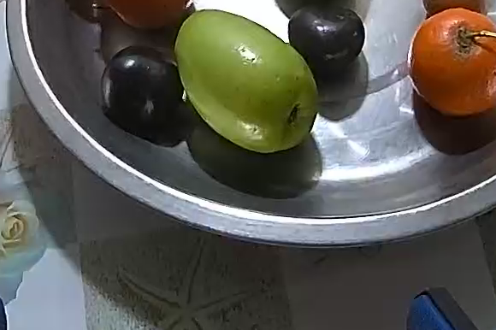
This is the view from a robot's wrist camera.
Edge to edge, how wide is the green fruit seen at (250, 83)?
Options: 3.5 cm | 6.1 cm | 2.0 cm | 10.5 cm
3.5 cm

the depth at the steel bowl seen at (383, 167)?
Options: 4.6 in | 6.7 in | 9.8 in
6.7 in

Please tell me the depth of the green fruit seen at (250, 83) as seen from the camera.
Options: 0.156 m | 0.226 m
0.156 m

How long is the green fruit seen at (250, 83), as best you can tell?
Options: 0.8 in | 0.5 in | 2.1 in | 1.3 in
2.1 in

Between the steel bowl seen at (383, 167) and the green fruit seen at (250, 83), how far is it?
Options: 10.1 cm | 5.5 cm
5.5 cm

